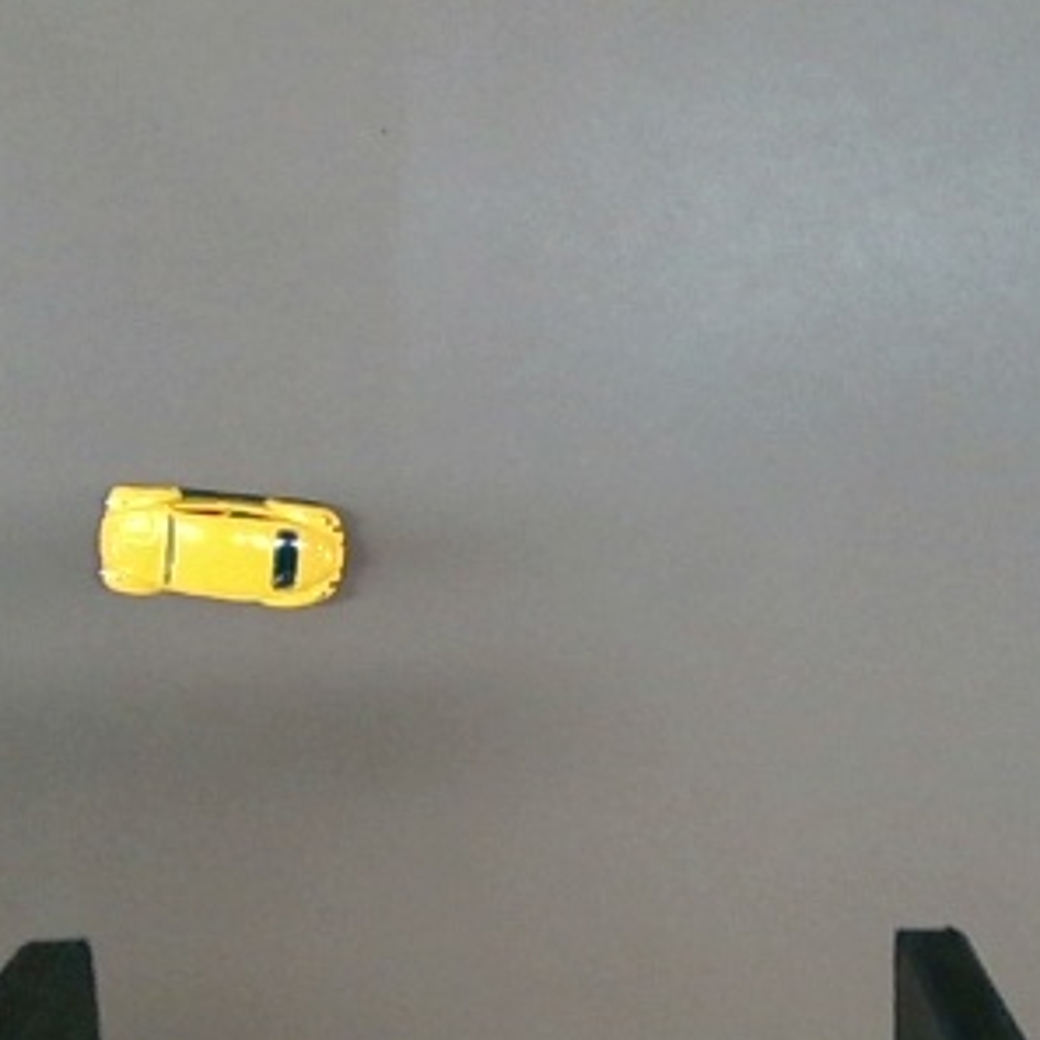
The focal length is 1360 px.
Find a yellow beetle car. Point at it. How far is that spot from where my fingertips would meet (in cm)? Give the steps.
Where the fingertips would meet: at (500, 954), depth ≈ 16.4 cm
Yellow beetle car: at (218, 544), depth ≈ 57.1 cm
Forward = object depth − fingertip depth = 57.1 − 16.4 = 40.7 cm
Right of the fingertips ≈ -14.5 cm
Down from the fingertips ≈ -2.4 cm
Total distance = √(forward² + right² + down²) = √(40.7² + (-14.5)² + (-2.4)²) = 43.3 cm
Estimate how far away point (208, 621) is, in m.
0.604
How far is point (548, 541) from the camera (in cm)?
60.0
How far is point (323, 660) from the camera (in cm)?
60.5
